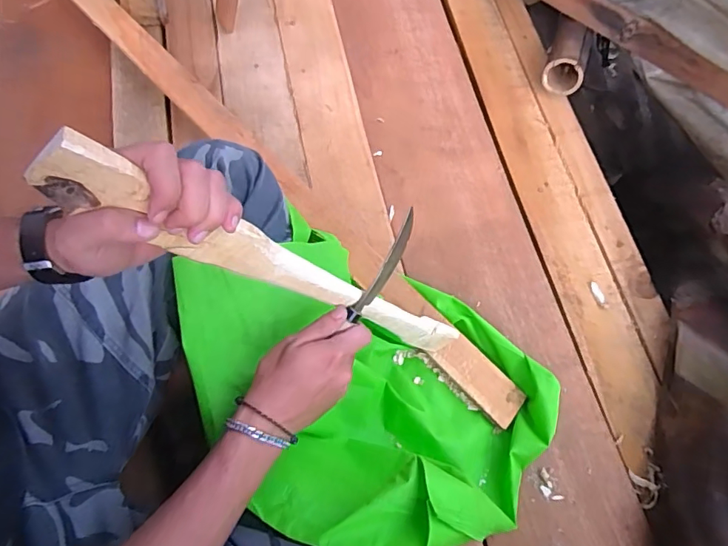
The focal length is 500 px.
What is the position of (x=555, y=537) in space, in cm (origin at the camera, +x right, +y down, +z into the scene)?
(23.2, 32.1, 60.1)

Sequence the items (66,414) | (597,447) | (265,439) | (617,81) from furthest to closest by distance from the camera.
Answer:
(617,81) → (597,447) → (66,414) → (265,439)

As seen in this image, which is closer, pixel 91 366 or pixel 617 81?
pixel 91 366

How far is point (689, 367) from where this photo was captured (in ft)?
2.069

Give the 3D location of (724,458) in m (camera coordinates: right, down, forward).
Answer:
(0.412, 0.212, 0.566)

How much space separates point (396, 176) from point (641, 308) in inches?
16.60

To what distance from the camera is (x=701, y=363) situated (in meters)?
0.618

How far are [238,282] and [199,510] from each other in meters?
0.225

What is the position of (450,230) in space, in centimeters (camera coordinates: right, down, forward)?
(13.4, -6.6, 76.9)

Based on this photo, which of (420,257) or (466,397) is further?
(420,257)

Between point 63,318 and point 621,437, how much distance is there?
2.258ft

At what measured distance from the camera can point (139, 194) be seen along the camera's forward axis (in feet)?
0.973

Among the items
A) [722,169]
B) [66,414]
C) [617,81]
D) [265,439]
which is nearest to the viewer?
[265,439]

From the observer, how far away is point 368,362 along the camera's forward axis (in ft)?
2.054

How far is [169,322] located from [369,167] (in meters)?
0.410

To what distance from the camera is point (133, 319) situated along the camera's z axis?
518 mm

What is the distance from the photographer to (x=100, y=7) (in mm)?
859

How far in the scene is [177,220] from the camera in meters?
0.309

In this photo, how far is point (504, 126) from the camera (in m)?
0.850

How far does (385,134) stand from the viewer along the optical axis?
84.5cm

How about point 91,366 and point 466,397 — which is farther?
point 466,397

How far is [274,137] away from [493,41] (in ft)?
1.479

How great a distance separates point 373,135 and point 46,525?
26.93 inches
